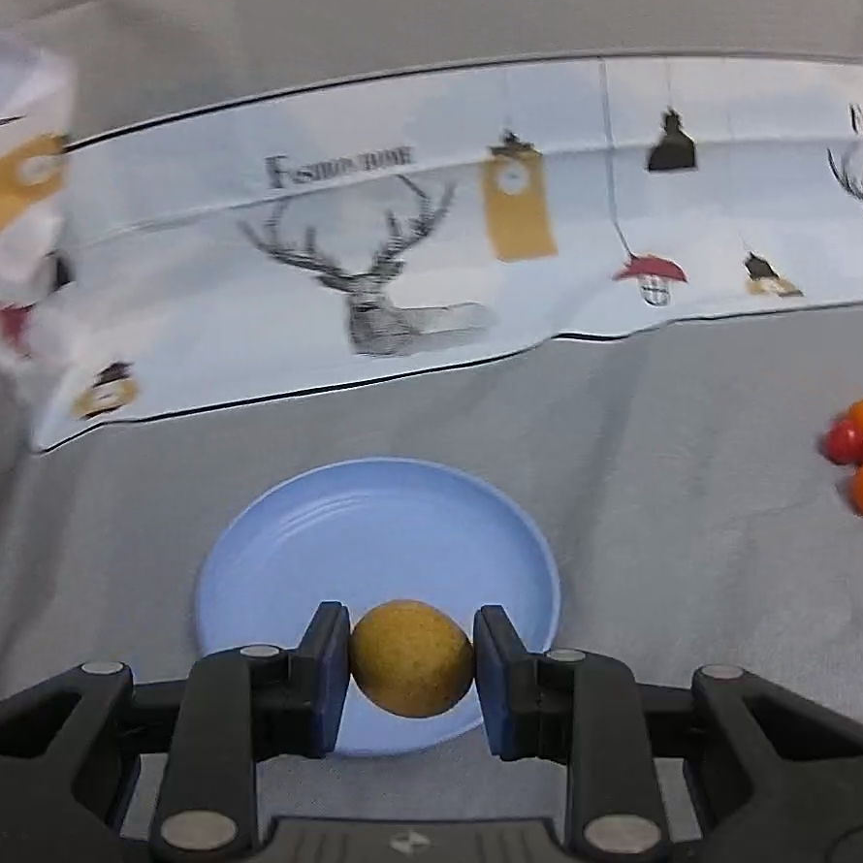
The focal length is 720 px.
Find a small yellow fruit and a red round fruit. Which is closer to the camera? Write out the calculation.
Small yellow fruit: pixel (410, 659), depth ≈ 13.3 cm
Red round fruit: pixel (841, 445), depth ≈ 46.6 cm
Compare the depths: 13.3 < 46.6
Answer: small yellow fruit
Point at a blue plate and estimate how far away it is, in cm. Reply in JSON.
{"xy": [367, 533], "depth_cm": 43.2}
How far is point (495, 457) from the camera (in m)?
0.488
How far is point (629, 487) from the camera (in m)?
0.455
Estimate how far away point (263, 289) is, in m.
0.634
